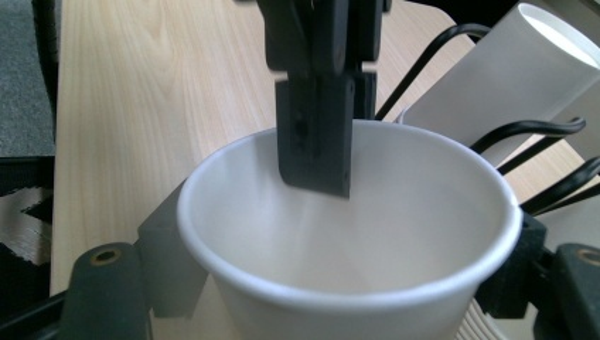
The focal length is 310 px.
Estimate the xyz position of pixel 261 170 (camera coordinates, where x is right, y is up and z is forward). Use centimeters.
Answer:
(-1.1, 0.0, 9.2)

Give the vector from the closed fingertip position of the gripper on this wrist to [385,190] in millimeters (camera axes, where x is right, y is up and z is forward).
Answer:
(17, 0, -20)

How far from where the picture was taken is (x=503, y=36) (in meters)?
0.16

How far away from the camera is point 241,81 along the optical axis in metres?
0.28

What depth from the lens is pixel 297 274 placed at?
10.4cm

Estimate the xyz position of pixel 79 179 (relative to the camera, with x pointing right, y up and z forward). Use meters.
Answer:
(-0.134, -0.006, 0.186)

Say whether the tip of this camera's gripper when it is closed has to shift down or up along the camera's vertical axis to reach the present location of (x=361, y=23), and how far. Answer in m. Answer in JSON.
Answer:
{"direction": "up", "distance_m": 0.060}

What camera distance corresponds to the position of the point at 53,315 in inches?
2.28

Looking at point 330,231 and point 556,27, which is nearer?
point 330,231

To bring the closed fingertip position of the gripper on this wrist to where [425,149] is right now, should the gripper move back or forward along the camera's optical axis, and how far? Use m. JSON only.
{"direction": "back", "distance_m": 0.028}

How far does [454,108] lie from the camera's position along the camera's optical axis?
0.18 metres

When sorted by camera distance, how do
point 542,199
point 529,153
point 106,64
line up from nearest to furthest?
1. point 542,199
2. point 529,153
3. point 106,64

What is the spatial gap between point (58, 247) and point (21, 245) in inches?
3.26

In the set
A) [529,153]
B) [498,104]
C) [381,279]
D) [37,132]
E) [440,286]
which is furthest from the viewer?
[37,132]

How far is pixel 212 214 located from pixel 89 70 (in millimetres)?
228

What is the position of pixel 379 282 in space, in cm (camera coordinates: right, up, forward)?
(2.5, -3.6, 9.7)

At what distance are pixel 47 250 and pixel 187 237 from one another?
227mm

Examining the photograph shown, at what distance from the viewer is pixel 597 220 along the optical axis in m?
0.13

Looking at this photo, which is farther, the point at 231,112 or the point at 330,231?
the point at 231,112

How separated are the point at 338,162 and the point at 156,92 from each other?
21.6cm

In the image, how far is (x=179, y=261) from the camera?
0.222 ft

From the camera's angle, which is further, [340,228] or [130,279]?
[340,228]

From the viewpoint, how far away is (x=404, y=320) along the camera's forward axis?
49 mm

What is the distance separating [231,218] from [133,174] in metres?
0.14

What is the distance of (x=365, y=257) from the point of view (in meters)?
0.10

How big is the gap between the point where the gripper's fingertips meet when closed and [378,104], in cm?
24.8

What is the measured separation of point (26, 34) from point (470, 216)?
4.418ft
